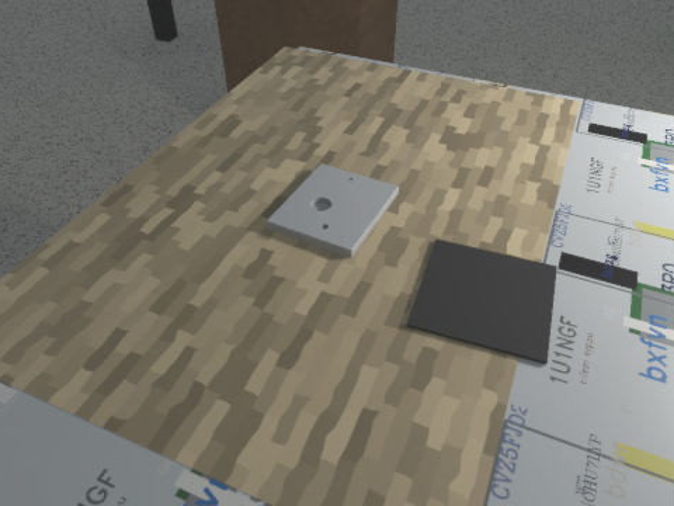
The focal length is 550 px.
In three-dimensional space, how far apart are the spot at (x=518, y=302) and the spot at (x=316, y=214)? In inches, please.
8
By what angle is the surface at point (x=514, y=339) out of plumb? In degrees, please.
90
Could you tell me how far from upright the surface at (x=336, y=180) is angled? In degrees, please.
90
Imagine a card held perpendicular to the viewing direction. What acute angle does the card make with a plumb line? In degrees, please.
43
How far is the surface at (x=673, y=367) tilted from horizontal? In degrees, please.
0
